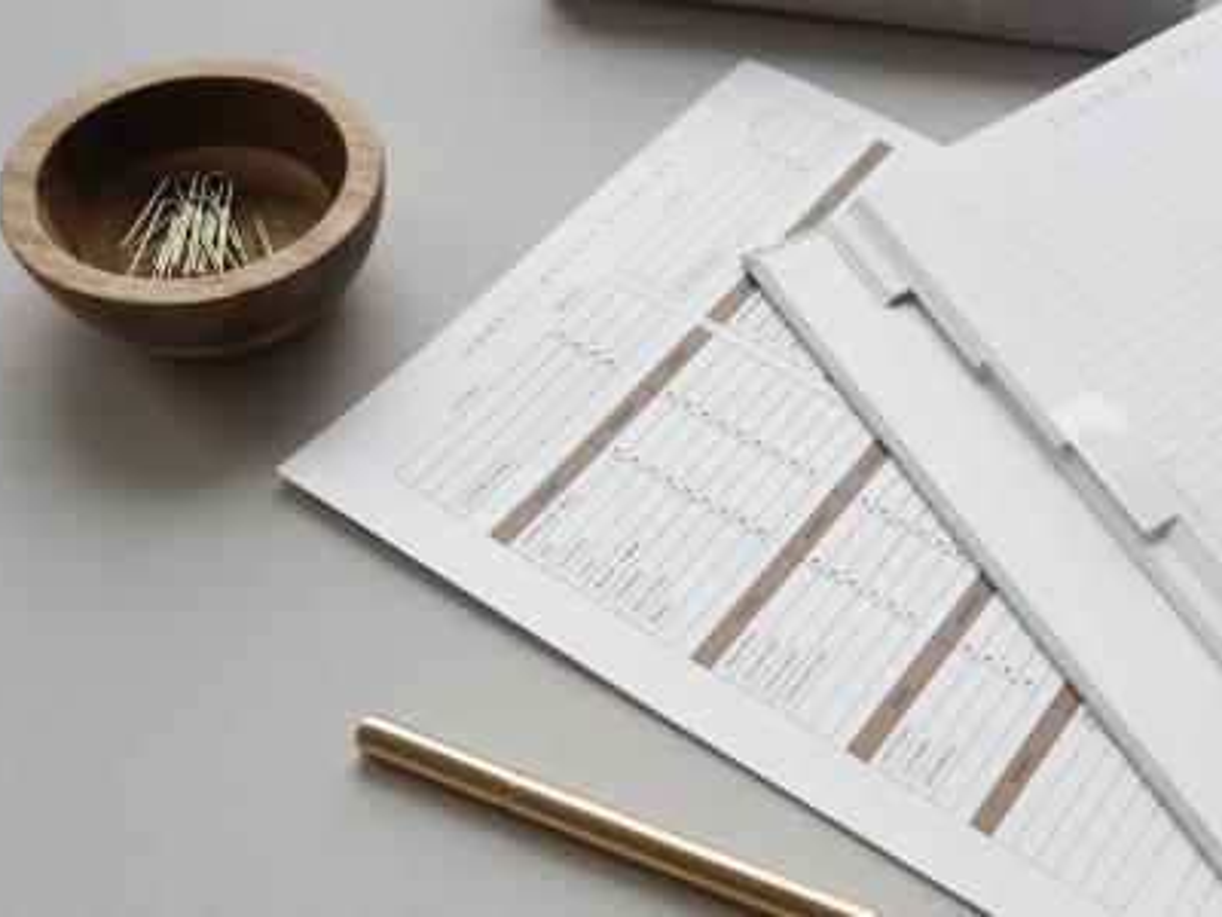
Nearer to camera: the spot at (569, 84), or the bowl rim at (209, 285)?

The bowl rim at (209, 285).

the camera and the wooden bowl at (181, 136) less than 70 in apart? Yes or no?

Yes.

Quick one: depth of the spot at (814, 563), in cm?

Approximately 76.4 cm.

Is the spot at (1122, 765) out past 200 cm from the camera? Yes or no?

No.

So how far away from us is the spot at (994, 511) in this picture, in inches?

Approximately 30.4 in.

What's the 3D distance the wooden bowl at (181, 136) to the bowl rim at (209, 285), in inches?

Approximately 3.3 in.

